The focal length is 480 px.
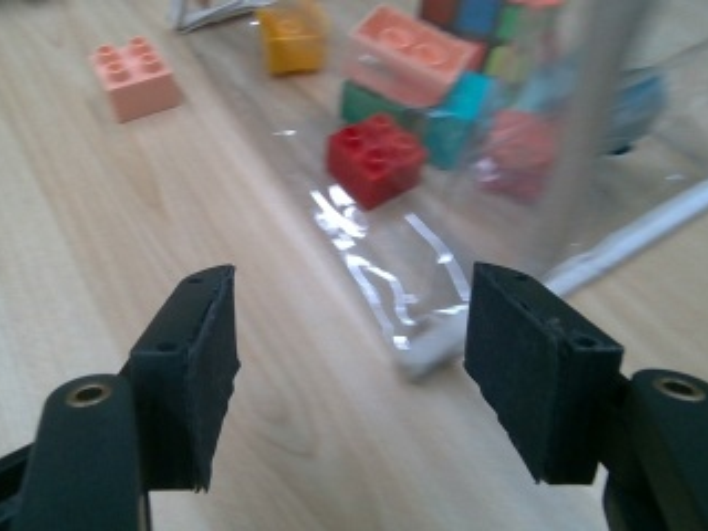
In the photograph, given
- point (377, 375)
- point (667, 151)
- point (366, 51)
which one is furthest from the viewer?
point (667, 151)

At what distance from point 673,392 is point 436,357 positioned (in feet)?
0.313

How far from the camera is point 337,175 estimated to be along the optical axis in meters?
0.215

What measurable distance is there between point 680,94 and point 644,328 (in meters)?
0.172

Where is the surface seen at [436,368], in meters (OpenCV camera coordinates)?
(0.029, 0.036, 0.173)

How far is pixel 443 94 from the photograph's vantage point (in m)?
0.201

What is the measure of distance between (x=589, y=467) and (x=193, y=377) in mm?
62

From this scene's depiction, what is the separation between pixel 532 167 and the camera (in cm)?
21.6

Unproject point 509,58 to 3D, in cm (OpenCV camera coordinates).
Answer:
(7.2, -9.6, 22.9)

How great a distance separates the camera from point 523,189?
0.729 feet

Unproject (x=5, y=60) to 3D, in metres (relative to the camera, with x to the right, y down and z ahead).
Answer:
(-0.190, -0.112, 0.246)

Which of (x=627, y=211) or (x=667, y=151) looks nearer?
(x=627, y=211)

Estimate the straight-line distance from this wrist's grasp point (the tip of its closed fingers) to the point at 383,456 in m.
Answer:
0.069

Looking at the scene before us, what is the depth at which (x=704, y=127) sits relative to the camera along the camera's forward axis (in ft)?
0.894

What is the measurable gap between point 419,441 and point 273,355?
0.057 m

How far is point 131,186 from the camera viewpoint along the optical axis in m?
0.204

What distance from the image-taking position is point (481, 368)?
0.097 metres

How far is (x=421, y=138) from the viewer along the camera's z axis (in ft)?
0.727

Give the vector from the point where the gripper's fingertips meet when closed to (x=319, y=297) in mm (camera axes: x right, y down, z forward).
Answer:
(-13, 6, 72)

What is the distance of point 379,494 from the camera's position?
14.7 cm

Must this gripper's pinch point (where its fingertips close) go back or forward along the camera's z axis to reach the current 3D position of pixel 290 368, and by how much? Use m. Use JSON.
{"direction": "forward", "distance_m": 0.054}

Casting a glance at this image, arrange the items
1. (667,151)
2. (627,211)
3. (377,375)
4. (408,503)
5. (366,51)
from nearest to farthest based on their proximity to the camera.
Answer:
(408,503), (377,375), (366,51), (627,211), (667,151)

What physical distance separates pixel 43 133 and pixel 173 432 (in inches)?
8.32

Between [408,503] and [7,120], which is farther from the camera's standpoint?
[7,120]

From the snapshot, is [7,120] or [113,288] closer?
[113,288]

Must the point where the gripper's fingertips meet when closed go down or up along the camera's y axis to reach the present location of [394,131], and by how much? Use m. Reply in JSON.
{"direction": "up", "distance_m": 0.065}

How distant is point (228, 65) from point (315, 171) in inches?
3.70
